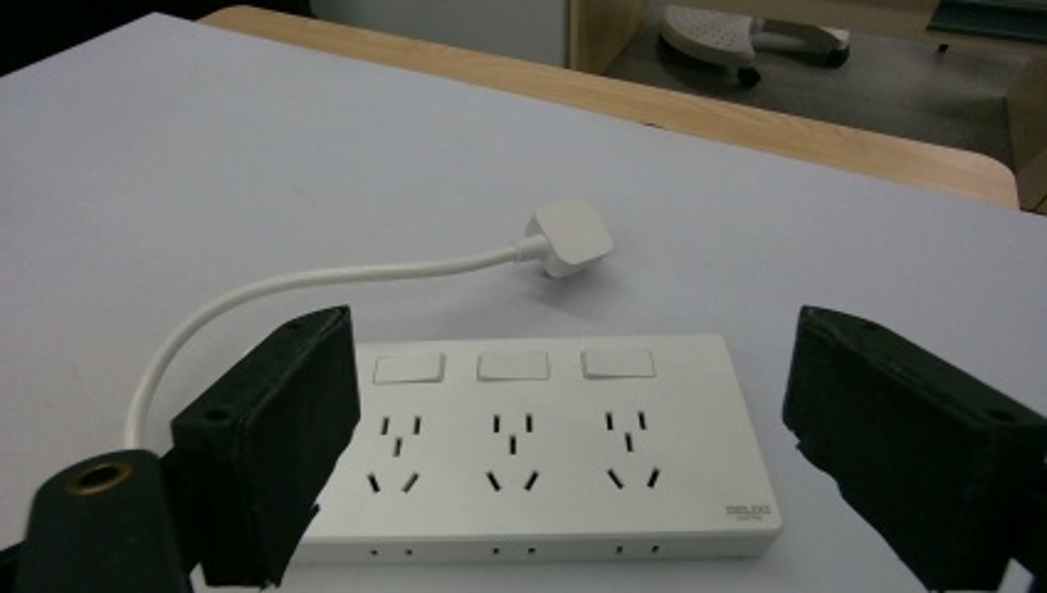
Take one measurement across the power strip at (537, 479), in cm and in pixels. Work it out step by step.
Actual size ≈ 8.5 cm
Edge pixels: (536, 340), (539, 558)
Size in pixels = sqrt((539 - 536)^2 + (558 - 340)^2) = 218 px
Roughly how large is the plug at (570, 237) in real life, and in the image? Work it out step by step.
Actual size ≈ 3.8 cm
Edge pixels: (553, 203), (585, 267)
Size in pixels = sqrt((585 - 553)^2 + (267 - 203)^2) = 72 px
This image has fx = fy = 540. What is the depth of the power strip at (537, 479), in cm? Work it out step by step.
Depth = focal length * actual size / size in pixels = 540 * 8.5 / 218 = 21.1 cm
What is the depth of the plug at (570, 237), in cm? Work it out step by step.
Depth = focal length * actual size / size in pixels = 540 * 3.8 / 72 = 28.5 cm
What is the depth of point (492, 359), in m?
0.228
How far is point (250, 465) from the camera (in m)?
0.064
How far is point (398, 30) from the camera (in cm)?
164.0
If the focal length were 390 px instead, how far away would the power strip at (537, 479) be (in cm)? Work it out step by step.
Depth = focal length * actual size / size in pixels = 390 * 8.5 / 218 = 15.2 cm
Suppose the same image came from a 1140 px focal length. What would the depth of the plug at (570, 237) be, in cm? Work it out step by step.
Depth = focal length * actual size / size in pixels = 1140 * 3.8 / 72 = 60.2 cm
